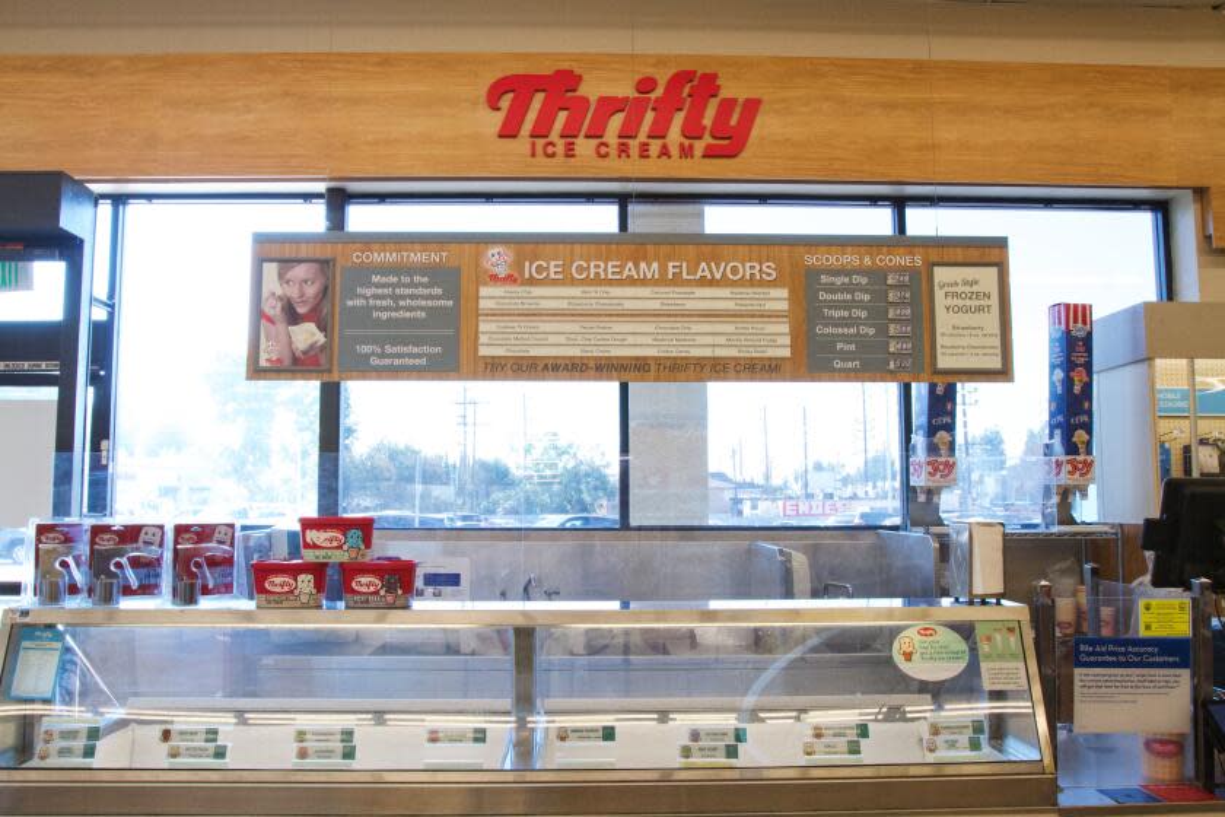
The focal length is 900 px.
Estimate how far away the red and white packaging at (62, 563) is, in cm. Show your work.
Edges: (67, 520), (67, 597)
Actual span ≈ 20.7 cm
Span in the image = 597 - 520 = 77 px
Distance = focal length * actual span / span in the image = 900 * 20.7 / 77 = 241.9 cm
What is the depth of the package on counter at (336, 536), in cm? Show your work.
Edges: (300, 538), (373, 538)
Actual span ≈ 18.7 cm
Span in the image = 373 - 300 = 73 px
Distance = focal length * actual span / span in the image = 900 * 18.7 / 73 = 230.5 cm
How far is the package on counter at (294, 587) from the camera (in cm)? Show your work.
Edges: (252, 583), (326, 585)
Actual span ≈ 18.2 cm
Span in the image = sqrt((326 - 252)^2 + (585 - 583)^2) = 74 px
Distance = focal length * actual span / span in the image = 900 * 18.2 / 74 = 221.4 cm
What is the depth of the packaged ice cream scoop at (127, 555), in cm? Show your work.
Edges: (88, 560), (165, 560)
Actual span ≈ 20.6 cm
Span in the image = 165 - 88 = 77 px
Distance = focal length * actual span / span in the image = 900 * 20.6 / 77 = 240.8 cm
